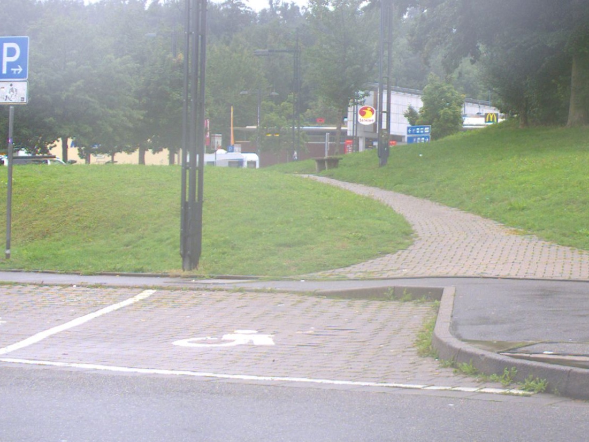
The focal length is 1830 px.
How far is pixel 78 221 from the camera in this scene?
28163mm

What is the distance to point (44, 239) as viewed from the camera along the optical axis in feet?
91.4

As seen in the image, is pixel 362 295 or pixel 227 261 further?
pixel 227 261

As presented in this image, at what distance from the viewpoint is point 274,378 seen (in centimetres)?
1329

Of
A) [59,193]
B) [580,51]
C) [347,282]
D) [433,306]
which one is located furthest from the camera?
[580,51]

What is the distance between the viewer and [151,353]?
15.2 metres

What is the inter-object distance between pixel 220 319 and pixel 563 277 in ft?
14.5

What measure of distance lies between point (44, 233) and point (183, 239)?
293 cm

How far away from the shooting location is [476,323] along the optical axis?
15372mm

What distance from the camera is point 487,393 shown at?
1228cm

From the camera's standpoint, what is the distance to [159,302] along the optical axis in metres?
19.7

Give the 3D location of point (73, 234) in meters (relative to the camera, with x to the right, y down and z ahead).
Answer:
(-3.34, 0.20, 27.73)

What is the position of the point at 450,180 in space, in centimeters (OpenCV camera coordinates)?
(329, -84, 3850)

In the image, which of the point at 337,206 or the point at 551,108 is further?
the point at 551,108

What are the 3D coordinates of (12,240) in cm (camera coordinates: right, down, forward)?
(-431, 29, 2811)

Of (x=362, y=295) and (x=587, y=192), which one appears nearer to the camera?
(x=362, y=295)

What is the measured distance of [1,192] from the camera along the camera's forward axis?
100ft

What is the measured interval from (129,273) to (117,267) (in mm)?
489

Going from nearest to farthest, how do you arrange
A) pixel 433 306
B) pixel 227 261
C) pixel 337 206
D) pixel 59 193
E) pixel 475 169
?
pixel 433 306, pixel 227 261, pixel 337 206, pixel 59 193, pixel 475 169

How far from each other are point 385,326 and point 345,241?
8.14 m

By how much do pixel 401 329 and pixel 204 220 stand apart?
7112 mm

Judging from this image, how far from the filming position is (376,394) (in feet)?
40.1

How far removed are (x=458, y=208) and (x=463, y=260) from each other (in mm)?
9519
